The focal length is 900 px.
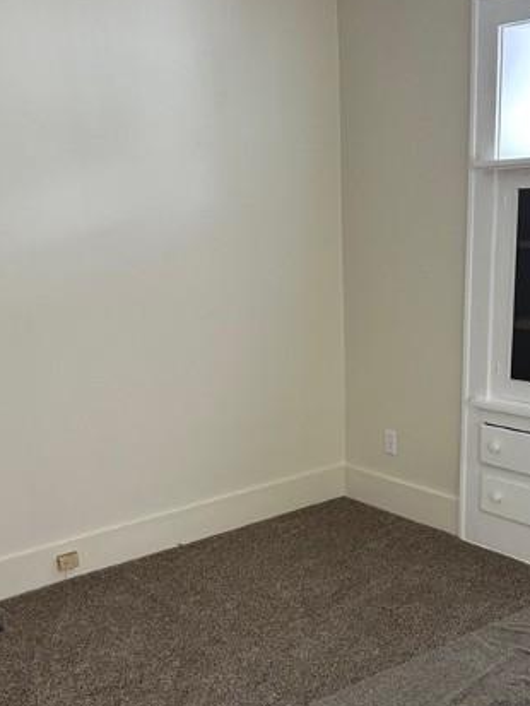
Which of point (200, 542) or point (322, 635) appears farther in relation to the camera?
point (200, 542)

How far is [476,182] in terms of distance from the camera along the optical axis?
3.58m

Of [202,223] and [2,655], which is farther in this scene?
[202,223]

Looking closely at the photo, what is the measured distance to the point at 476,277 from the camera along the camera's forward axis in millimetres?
3642

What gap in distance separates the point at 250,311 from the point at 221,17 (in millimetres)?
1170

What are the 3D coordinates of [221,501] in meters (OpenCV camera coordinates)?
(-0.20, 0.67, 4.03)

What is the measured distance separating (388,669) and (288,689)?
1.13 feet

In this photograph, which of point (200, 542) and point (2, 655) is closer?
point (2, 655)

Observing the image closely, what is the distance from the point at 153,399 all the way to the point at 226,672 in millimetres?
1300

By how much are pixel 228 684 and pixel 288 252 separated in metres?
2.01

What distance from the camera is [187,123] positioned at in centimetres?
376

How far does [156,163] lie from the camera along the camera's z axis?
370 cm

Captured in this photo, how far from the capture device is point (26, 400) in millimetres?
3460

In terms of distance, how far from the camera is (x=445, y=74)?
368cm

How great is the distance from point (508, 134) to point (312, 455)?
5.57 ft

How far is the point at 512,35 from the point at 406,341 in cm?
127

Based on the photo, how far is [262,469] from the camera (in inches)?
164

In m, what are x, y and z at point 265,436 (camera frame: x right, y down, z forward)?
(0.00, 0.39, 4.16)

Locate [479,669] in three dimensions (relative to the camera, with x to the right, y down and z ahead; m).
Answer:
(0.70, 1.02, 2.80)

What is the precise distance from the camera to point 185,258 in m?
3.82

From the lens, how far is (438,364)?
388 centimetres
